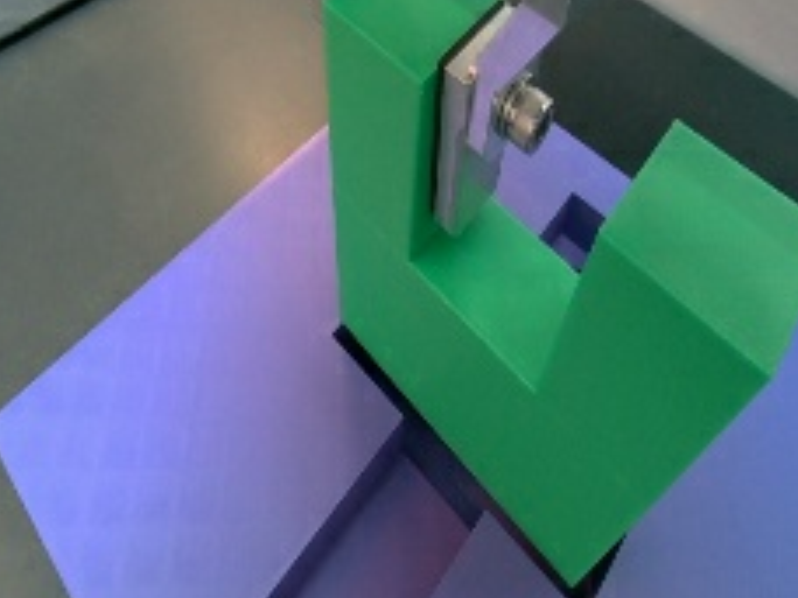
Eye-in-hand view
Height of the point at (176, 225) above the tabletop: 0.00 m.
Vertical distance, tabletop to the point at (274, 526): 0.05 m.
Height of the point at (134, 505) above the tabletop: 0.05 m.
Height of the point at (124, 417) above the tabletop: 0.05 m.
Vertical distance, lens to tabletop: 0.22 m.
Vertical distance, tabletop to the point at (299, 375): 0.05 m.
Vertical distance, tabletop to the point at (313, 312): 0.05 m.
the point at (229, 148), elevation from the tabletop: 0.00 m.
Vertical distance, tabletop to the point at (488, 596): 0.05 m.
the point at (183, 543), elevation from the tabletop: 0.05 m.
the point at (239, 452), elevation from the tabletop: 0.05 m.
